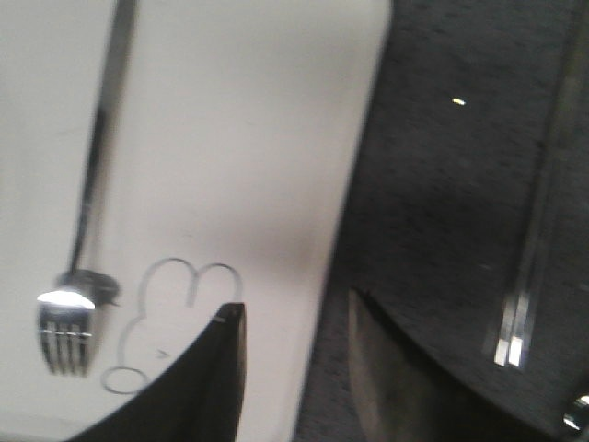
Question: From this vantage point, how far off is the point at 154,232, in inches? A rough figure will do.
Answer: From the viewpoint of this photo, the point at 154,232 is 9 inches away.

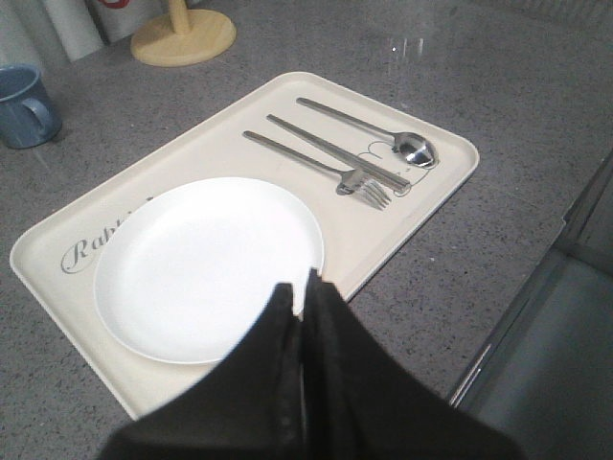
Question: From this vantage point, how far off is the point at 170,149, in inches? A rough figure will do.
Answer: From the viewpoint of this photo, the point at 170,149 is 20 inches away.

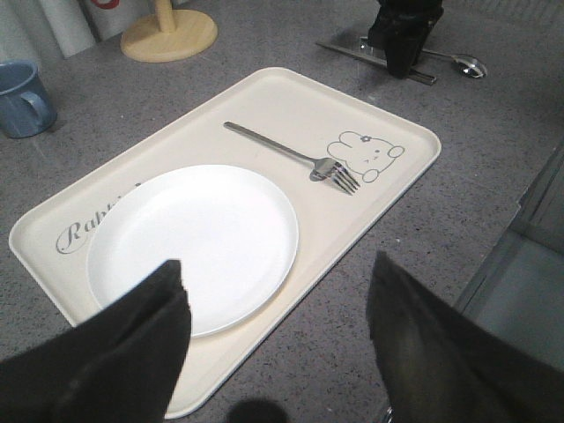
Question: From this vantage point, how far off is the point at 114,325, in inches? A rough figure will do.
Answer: From the viewpoint of this photo, the point at 114,325 is 3 inches away.

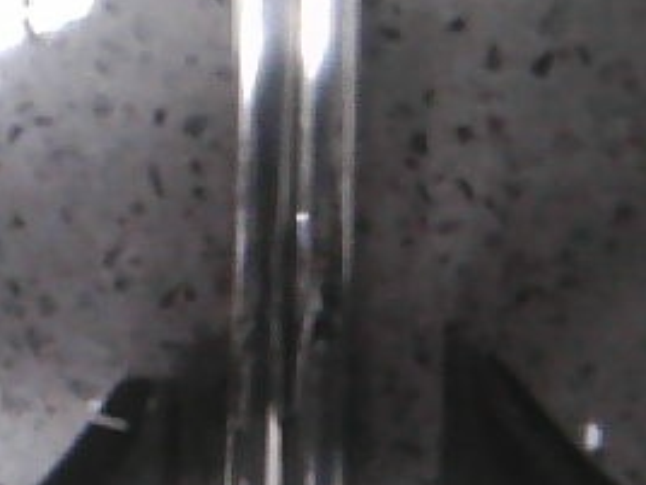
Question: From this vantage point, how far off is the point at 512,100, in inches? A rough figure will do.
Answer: From the viewpoint of this photo, the point at 512,100 is 5 inches away.

